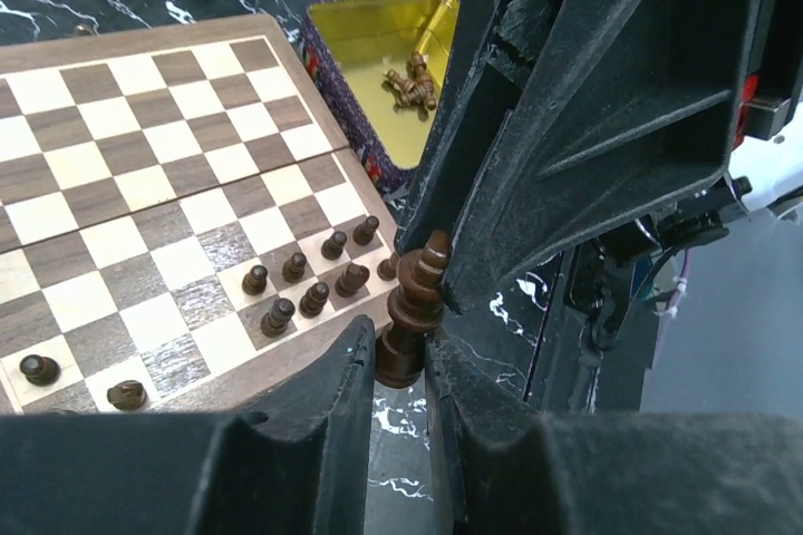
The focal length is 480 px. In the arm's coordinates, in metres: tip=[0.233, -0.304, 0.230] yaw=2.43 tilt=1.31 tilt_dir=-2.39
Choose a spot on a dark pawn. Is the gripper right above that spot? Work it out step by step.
Dark pawn: pixel (38, 367)
Going straight down, the gripper lands at: (398, 329)
Gap right in the picture ≈ -0.133 m
Gap up in the picture ≈ 0.008 m (measured parallel to the ground, though from here the point appears below the landing spot)
Picture right, in the arm's axes = (cos(yaw), sin(yaw)) = (cos(2.43), sin(2.43)) = (-0.757, 0.653)
Picture up, in the arm's axes = (-sin(yaw), cos(yaw)) = (-0.653, -0.757)
Move = gap right * picture right + gap up * picture up = -0.133 * (-0.757, 0.653) + 0.008 * (-0.653, -0.757) = (0.095, -0.093) m
Target = tip + move = (0.233, -0.304) + (0.095, -0.093) = (0.328, -0.397) m
Distance to move = sqrt(0.095^2 + (-0.093)^2) = 0.133 m
Lined up (within 0.02 m)? 0.133 >= 0.02, so no
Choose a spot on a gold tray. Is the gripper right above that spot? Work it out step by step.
Gold tray: pixel (374, 32)
Going straight down, the gripper lands at: (398, 329)
Gap right in the picture ≈ 0.049 m (measured parallel to the ground, though from here the point appears left of the landing spot)
Gap up in the picture ≈ 0.366 m
Picture right, in the arm's axes = (cos(yaw), sin(yaw)) = (cos(2.43), sin(2.43)) = (-0.757, 0.653)
Picture up, in the arm's axes = (-sin(yaw), cos(yaw)) = (-0.653, -0.757)
Move = gap right * picture right + gap up * picture up = 0.049 * (-0.757, 0.653) + 0.366 * (-0.653, -0.757) = (-0.276, -0.245) m
Target = tip + move = (0.233, -0.304) + (-0.276, -0.245) = (-0.043, -0.549) m
Distance to move = sqrt((-0.276)^2 + (-0.245)^2) = 0.369 m
Lined up (within 0.02 m)? 0.369 >= 0.02, so no
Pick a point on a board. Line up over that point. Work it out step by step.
Board: pixel (150, 166)
Going straight down, the gripper lands at: (398, 329)
Gap right in the picture ≈ -0.110 m
Gap up in the picture ≈ 0.152 m
Picture right, in the arm's axes = (cos(yaw), sin(yaw)) = (cos(2.43), sin(2.43)) = (-0.757, 0.653)
Picture up, in the arm's axes = (-sin(yaw), cos(yaw)) = (-0.653, -0.757)
Move = gap right * picture right + gap up * picture up = -0.110 * (-0.757, 0.653) + 0.152 * (-0.653, -0.757) = (-0.016, -0.187) m
Target = tip + move = (0.233, -0.304) + (-0.016, -0.187) = (0.217, -0.491) m
Distance to move = sqrt((-0.016)^2 + (-0.187)^2) = 0.188 m
Already lined up (within 0.02 m)? 0.188 >= 0.02, so no
